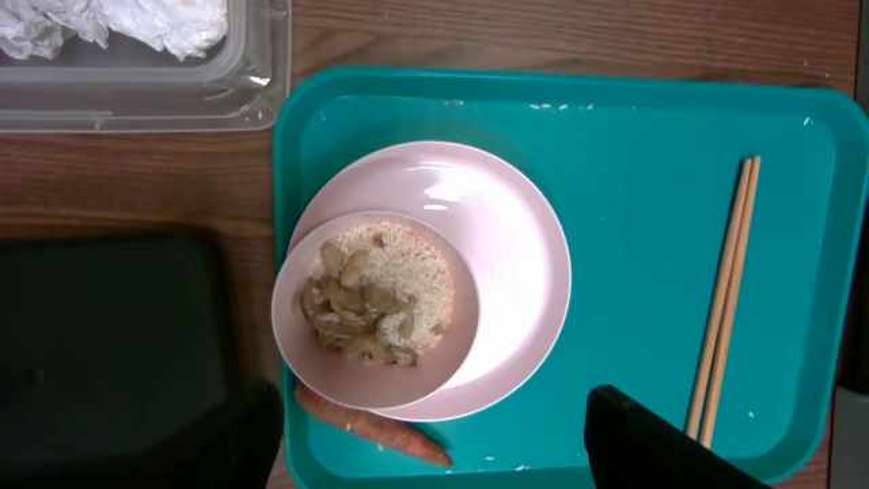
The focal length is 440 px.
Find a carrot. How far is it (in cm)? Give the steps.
Location: (387, 432)
Opposite edges: (295, 396), (448, 455)
Apparent size = sqrt((448 - 295)^2 + (455 - 396)^2) = 164 px
Real size: about 11.7 cm
Depth = focal length * real size / apparent size = 440 * 11.7 / 164 = 31.4 cm
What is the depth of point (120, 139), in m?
0.271
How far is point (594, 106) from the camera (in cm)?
29.8
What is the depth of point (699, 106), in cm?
30.3
